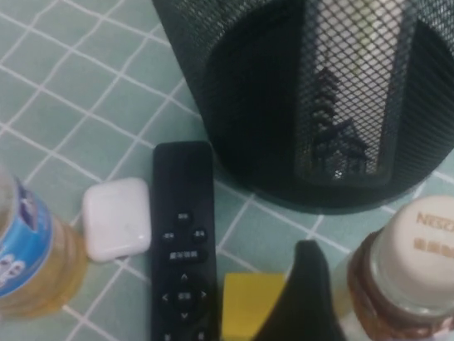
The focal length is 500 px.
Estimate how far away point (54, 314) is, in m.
0.325
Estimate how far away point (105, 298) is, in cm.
32.7
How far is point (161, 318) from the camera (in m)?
0.306
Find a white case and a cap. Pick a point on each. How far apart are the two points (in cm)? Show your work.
White case: pixel (117, 218), depth: about 33.0 cm
Cap: pixel (432, 238), depth: about 15.6 cm
Gap across the image: about 14.7 cm
Depth gap = 33.0 - 15.6 = 17.4 cm
Total distance = sqrt(gap across the image^2 + depth gap^2) = sqrt(14.7^2 + 17.4^2) = 22.8 cm
